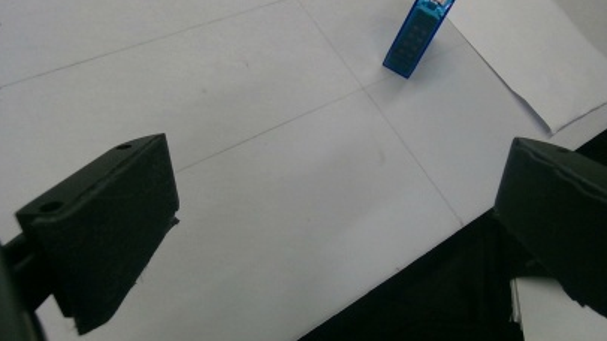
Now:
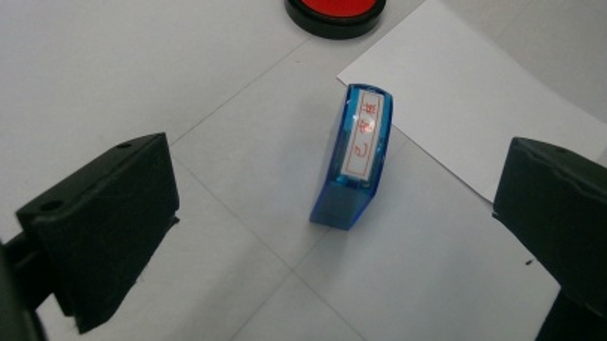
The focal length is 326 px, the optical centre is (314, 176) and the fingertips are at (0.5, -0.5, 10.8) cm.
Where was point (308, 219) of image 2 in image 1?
[382, 63]
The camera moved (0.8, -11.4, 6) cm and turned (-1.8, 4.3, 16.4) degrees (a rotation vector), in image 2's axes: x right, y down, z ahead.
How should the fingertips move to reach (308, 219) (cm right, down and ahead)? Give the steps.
Match in image 1: (382, 63)
Lens distortion: small
Corrected for the turn = (382, 63) rotated by (1.8, -4.3, -16.4) degrees = (322, 41)
Shift in y = 41 - 219 = -178 px
Pixels from centre = 41 - 176 = -135 px
Depth = (focal length · move down - pixels from centre · move ahead) / shift = (326 · (-11.4) - (-135) · 6) / (-178) = (-3716.4 - (-810)) / (-178) = -2906.4 / (-178) = 16.3 cm
Right of the camera = (x - centre x) · depth / focal length = (308 - 314) · 16.3 / 326 = -0.3 cm
Down from the camera = (y - centre y) · depth / focal length = (219 - 176) · 16.3 / 326 = 2.1 cm
Offset = (right, down, depth) - fingertips = (-0.3, 2.1, 16.3) - (0.5, -0.5, 10.8) = (-0.8, 2.6, 5.5) cm
Between the fingers? no
